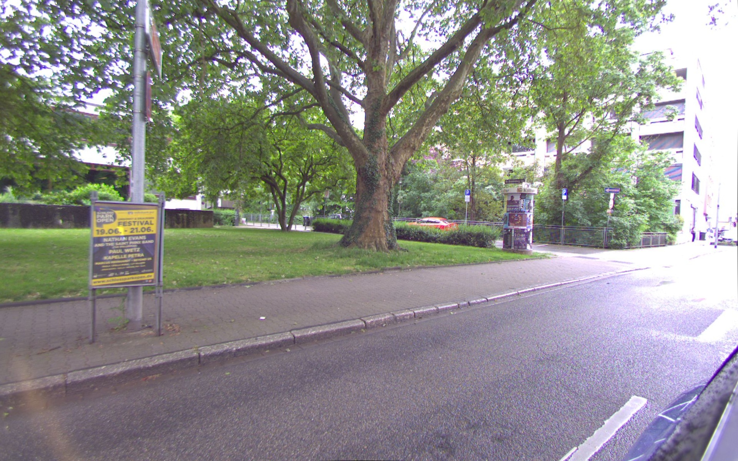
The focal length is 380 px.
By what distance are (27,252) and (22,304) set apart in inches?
233

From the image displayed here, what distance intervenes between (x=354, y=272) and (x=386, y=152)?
190 inches

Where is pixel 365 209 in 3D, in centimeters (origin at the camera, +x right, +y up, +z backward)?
(5, 49, -1226)

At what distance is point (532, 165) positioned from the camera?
35374 mm

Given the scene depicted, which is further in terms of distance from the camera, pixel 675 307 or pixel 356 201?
pixel 356 201

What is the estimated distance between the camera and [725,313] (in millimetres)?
6746

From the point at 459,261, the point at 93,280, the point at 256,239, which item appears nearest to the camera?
the point at 93,280

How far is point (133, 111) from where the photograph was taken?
4.55 meters

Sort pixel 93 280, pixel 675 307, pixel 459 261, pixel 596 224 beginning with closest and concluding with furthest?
pixel 93 280 < pixel 675 307 < pixel 459 261 < pixel 596 224

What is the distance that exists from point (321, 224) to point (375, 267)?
20.1 metres

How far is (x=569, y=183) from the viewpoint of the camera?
997 inches

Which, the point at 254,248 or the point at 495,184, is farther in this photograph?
the point at 495,184

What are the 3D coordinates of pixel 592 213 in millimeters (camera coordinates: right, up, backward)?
(14626, 768, -24409)

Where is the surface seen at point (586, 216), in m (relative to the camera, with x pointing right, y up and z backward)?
(14.12, 0.60, -24.23)

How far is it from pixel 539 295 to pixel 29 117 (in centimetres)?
1575

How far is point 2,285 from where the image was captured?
5867mm

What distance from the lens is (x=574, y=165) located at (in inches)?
1030

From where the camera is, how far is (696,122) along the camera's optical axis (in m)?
39.3

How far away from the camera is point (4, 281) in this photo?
604cm

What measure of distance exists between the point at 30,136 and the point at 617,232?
27672mm

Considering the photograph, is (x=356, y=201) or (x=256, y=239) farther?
(x=256, y=239)

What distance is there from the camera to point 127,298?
19.9ft

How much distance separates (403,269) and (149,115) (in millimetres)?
7224
